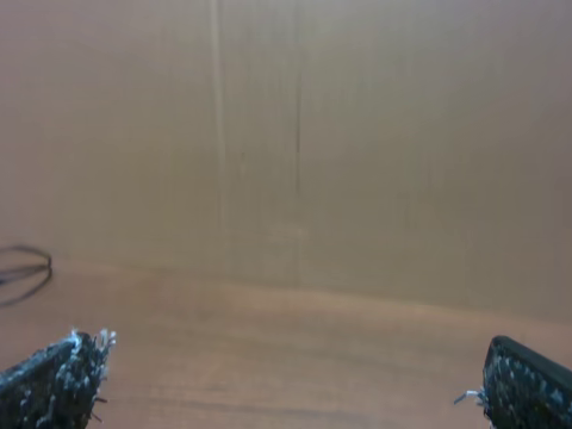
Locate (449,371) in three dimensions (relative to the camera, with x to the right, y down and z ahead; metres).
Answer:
(0.216, 0.206, 0.499)

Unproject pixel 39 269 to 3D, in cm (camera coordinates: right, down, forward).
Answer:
(-50.3, 11.3, 80.2)

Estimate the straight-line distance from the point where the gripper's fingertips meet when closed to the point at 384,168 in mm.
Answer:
536

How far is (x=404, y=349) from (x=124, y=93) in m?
0.62

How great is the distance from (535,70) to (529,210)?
0.642 ft

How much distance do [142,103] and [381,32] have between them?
416 mm

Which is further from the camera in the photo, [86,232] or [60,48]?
[86,232]

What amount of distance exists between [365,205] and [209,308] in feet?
1.02

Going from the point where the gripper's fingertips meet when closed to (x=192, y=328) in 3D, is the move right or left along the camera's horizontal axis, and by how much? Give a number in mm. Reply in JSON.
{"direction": "left", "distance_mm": 148}

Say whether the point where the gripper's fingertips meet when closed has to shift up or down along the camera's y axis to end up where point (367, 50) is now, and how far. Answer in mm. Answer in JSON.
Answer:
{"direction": "up", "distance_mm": 270}

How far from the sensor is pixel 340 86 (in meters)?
0.58

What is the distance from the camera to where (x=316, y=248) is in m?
0.68

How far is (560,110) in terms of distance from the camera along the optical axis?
1.656 feet

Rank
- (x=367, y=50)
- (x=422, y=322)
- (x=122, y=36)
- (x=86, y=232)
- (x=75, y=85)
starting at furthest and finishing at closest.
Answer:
(x=86, y=232) > (x=75, y=85) > (x=122, y=36) > (x=422, y=322) > (x=367, y=50)

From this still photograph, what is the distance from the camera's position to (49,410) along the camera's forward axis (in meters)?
0.08

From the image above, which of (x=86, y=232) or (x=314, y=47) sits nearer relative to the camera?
(x=314, y=47)

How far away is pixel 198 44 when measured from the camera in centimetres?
61.8

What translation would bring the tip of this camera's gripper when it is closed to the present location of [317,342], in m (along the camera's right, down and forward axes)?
(0.044, 0.153, 0.470)

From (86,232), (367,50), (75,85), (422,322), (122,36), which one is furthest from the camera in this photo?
(86,232)

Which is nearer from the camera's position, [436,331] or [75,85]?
[436,331]

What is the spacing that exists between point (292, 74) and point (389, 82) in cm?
14.6

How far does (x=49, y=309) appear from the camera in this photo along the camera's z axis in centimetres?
66.5

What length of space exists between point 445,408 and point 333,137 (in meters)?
0.40

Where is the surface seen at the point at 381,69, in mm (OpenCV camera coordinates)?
(139, -210, 553)

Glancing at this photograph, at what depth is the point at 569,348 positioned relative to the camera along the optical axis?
0.53 meters

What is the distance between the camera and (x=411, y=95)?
1.814 ft

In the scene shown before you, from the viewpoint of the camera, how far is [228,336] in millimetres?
584
